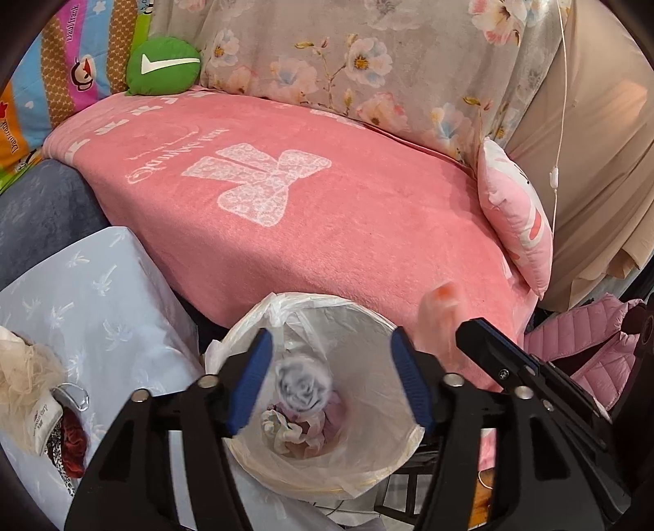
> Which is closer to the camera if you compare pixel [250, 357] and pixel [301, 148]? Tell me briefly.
pixel [250, 357]
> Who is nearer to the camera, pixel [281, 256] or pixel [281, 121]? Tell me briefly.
Pretty sure it's pixel [281, 256].
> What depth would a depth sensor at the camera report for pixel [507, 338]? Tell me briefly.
About 11 cm.
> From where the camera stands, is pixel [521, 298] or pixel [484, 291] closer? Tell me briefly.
The closer one is pixel [484, 291].
